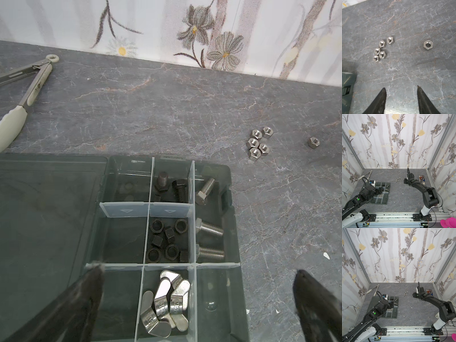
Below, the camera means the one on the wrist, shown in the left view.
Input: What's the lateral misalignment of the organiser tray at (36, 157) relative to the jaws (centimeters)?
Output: 26.8 cm left
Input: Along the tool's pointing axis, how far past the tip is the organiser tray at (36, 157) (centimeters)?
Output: approximately 23.7 cm
